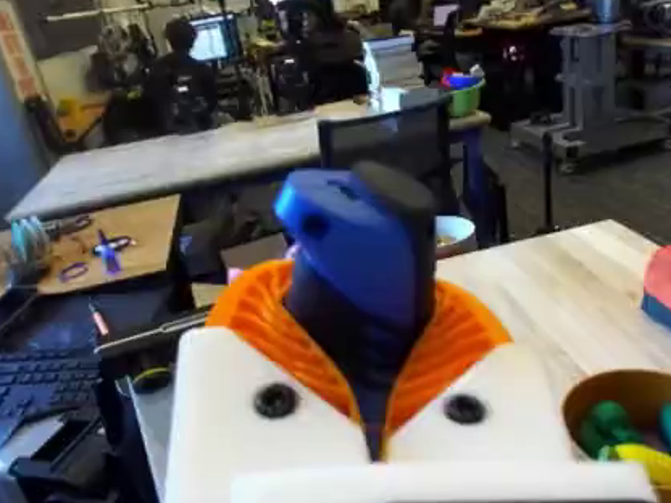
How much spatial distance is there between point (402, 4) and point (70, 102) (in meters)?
2.914

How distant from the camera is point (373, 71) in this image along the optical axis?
249.0 centimetres

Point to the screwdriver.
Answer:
[360,268]

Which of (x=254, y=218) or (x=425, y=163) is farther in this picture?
(x=254, y=218)

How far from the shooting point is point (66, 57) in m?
5.453

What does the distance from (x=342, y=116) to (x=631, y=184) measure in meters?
2.011

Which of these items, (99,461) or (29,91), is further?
(29,91)

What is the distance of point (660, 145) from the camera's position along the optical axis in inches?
160.04

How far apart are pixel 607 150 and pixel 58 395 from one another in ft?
12.407

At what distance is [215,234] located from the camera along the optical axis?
7.768 feet

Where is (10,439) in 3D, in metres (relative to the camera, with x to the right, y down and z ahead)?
(-0.230, 0.133, 0.433)

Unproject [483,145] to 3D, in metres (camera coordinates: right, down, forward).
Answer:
(1.204, -0.863, 4.741)

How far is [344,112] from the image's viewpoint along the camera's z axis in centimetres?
268.7

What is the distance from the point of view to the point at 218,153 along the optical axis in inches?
97.87

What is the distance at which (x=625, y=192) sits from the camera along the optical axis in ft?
11.274

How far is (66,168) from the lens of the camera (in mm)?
2694

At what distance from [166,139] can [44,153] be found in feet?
2.078

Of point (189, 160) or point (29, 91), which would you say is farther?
point (29, 91)
